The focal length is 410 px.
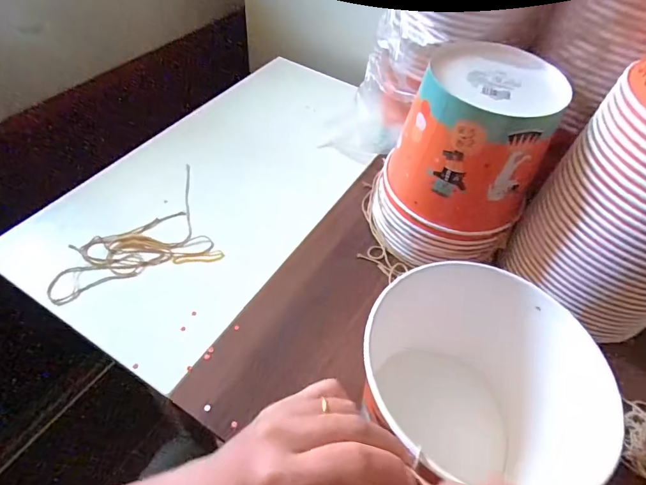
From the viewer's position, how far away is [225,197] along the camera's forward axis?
0.698 metres

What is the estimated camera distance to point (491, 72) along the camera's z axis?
0.412m

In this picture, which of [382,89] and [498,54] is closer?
[498,54]

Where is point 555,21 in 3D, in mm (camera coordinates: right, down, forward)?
(237, -226, 421)

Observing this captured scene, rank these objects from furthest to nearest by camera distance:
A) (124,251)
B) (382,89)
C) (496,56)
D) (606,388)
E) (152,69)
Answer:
(152,69), (382,89), (124,251), (496,56), (606,388)

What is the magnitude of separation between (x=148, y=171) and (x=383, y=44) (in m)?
0.382

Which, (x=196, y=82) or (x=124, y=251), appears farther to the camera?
(x=196, y=82)

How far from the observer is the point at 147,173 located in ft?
2.039

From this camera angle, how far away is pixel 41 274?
52.8 cm

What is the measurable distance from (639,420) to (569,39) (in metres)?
0.376

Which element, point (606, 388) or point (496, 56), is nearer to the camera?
point (606, 388)

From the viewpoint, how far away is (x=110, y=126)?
2.683ft

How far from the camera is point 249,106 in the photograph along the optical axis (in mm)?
719

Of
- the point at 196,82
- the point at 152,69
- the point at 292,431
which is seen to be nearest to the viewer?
the point at 292,431

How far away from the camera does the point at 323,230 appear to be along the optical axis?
0.521 m

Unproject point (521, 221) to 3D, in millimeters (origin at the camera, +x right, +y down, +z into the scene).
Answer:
(230, -25, 477)

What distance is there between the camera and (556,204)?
0.437 meters

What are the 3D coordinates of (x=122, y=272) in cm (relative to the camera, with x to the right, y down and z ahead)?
(-22.5, 3.3, 46.4)

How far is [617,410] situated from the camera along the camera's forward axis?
263mm

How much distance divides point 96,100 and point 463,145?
70.7 centimetres

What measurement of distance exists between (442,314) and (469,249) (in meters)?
0.142

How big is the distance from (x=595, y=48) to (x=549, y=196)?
14.9cm

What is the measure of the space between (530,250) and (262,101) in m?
0.499
